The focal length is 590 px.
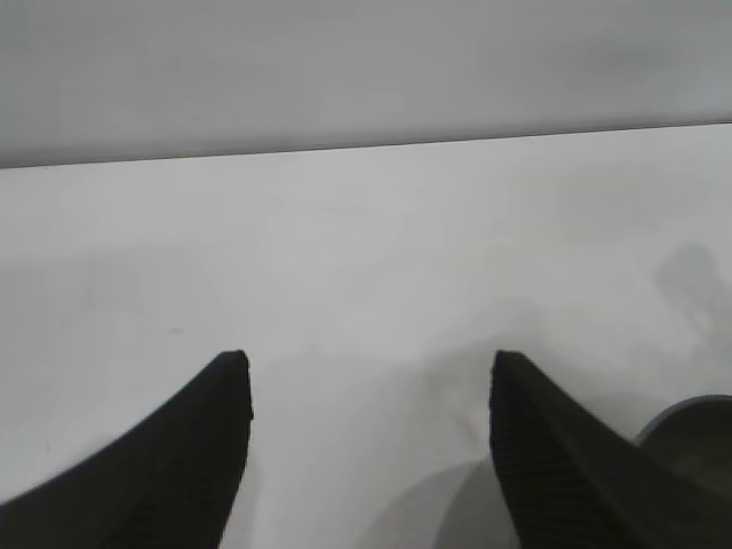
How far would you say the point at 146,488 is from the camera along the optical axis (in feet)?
0.23

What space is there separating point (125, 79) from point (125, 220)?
0.249ft

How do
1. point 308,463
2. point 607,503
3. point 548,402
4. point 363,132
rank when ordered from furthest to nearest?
point 363,132 > point 308,463 > point 548,402 > point 607,503

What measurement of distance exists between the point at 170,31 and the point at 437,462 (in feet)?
0.83

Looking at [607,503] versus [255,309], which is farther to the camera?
[255,309]

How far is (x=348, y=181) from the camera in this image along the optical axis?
1.239 ft

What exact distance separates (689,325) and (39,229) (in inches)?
16.24

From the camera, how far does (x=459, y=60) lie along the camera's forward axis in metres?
0.39

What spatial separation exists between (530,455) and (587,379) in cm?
28.4

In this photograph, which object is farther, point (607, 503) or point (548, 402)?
point (548, 402)

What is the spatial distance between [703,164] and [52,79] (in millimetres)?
550

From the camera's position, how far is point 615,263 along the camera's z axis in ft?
1.41

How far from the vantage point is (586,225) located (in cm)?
44.2

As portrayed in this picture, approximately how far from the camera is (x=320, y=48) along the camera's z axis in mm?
339

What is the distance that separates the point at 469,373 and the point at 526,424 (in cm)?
23.5

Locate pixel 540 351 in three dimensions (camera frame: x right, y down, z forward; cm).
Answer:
(10.1, 5.6, 35.7)

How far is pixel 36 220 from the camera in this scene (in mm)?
271

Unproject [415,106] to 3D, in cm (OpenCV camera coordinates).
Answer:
(2.9, -10.8, 41.6)

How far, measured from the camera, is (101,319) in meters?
0.26

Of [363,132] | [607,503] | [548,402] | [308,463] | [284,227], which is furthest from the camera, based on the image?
[363,132]

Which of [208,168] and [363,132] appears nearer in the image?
[208,168]

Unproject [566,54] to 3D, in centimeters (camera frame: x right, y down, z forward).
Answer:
(14.0, -14.9, 42.8)

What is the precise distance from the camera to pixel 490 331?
0.35 meters
